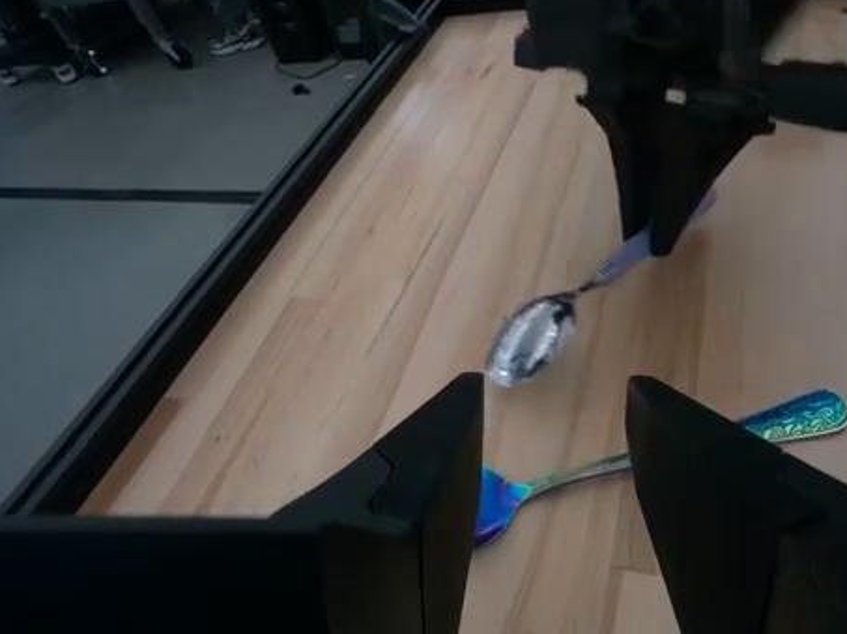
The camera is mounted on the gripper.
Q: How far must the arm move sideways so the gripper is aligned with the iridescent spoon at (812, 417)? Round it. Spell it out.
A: eleven centimetres to the right
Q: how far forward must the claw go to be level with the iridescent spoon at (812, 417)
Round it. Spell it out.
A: twelve centimetres
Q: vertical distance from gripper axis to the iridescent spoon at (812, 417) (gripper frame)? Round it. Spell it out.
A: seven centimetres down
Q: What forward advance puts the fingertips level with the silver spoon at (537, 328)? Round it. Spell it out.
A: sixteen centimetres
